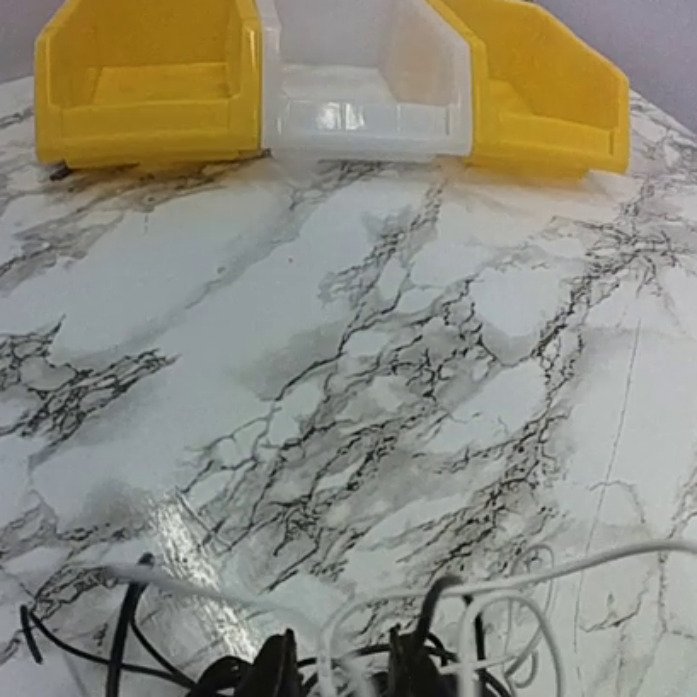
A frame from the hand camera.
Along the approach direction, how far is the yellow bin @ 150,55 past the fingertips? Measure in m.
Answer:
about 0.378m
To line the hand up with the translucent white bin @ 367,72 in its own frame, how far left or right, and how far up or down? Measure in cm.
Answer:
2.1cm right and 12.1cm up
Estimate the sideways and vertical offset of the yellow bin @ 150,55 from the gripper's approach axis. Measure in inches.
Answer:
5.7in left and 5.5in up
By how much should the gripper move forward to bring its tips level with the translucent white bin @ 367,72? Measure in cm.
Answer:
about 41.2cm
